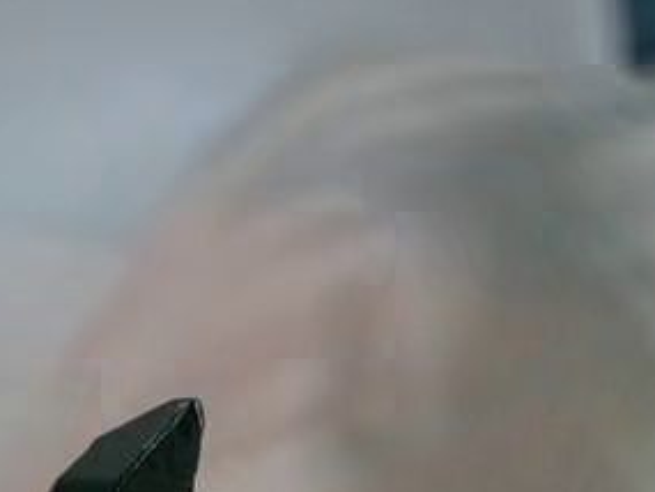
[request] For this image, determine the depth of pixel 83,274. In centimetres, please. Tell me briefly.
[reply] The distance from the camera to pixel 83,274 is 48.0 centimetres.
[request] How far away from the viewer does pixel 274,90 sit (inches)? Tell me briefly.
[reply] Relative to the camera, pixel 274,90 sits at a depth of 17.6 inches.
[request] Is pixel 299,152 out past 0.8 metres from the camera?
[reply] no
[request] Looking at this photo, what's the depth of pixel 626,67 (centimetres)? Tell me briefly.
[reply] Looking through the camera, pixel 626,67 is about 50.2 centimetres away.
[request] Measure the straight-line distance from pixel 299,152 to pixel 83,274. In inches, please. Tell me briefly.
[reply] Pixel 299,152 and pixel 83,274 are 5.0 inches apart.
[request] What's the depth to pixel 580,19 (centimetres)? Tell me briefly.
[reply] Looking through the camera, pixel 580,19 is about 48.3 centimetres away.
